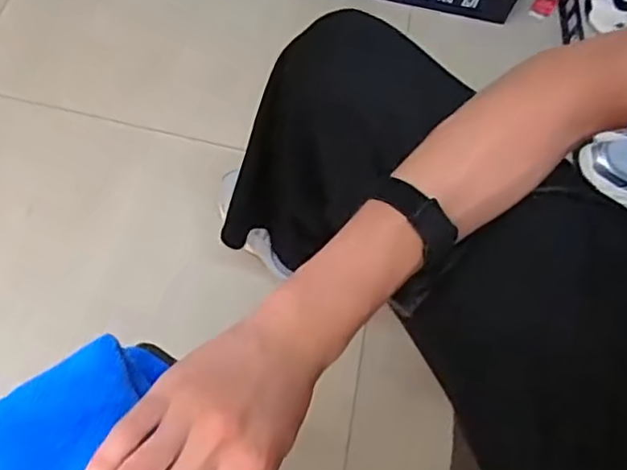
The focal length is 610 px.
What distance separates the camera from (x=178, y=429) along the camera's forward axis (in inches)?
11.96

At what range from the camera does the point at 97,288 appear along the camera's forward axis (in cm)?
97.6

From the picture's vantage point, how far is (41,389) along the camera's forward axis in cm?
30.0

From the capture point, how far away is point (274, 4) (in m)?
1.279

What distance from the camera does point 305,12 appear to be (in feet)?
4.238

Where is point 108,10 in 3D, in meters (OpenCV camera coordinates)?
(-0.467, -0.511, 1.306)

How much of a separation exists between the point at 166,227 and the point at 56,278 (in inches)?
7.54

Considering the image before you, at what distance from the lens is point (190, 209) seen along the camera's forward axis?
3.301 ft

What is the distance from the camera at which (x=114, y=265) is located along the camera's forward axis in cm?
98.5

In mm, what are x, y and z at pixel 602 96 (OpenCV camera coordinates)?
(184, -91, 400)

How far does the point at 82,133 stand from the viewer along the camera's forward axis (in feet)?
3.243

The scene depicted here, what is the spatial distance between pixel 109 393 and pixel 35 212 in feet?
2.436

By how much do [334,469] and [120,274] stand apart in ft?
1.459

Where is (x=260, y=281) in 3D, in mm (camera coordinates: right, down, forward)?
(-88, 70, 973)

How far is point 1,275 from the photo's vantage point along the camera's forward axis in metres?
0.927
